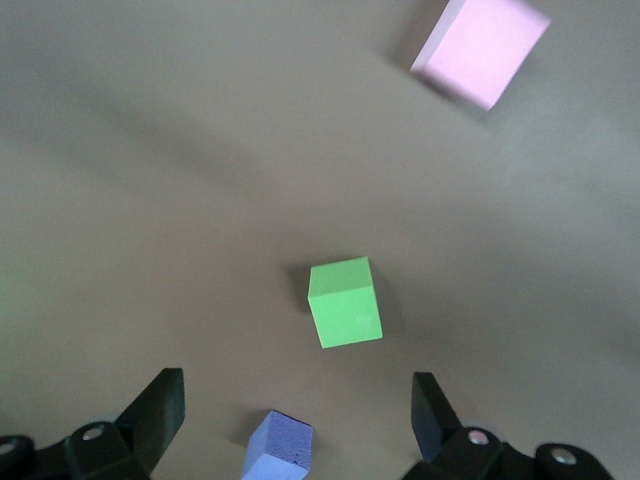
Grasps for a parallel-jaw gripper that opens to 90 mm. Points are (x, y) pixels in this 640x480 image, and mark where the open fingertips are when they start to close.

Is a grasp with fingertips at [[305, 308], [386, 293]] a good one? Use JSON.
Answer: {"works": true}

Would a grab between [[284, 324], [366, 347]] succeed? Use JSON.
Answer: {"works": false, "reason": "slips"}

